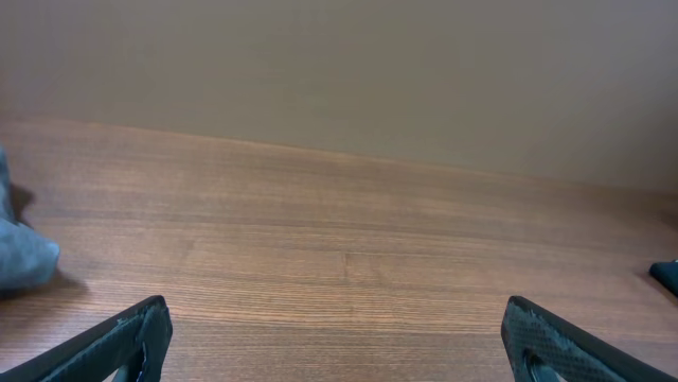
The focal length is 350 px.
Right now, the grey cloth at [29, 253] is 11 inches from the gripper tips.
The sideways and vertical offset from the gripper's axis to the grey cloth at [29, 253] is 9 inches to the left and 3 inches down.
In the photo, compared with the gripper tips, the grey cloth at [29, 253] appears higher.
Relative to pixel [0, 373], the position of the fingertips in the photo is higher.
